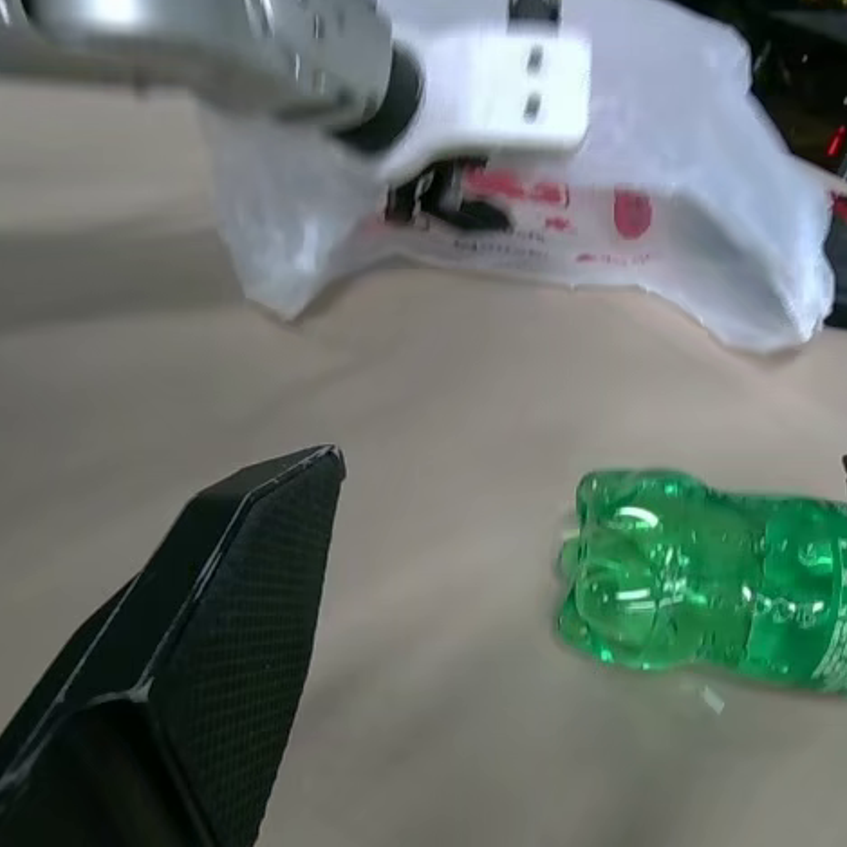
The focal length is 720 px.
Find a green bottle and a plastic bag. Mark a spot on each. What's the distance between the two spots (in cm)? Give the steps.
Green bottle: at (685, 571), depth ≈ 20.2 cm
Plastic bag: at (685, 201), depth ≈ 37.4 cm
Gap across the image ≈ 16.1 cm
Depth gap = 37.4 - 20.2 = 17.2 cm
Total distance = sqrt(gap across the image^2 + depth gap^2) = sqrt(16.1^2 + 17.2^2) = 23.6 cm
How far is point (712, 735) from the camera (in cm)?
20.5
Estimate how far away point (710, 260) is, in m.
0.389
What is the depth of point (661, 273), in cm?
40.8
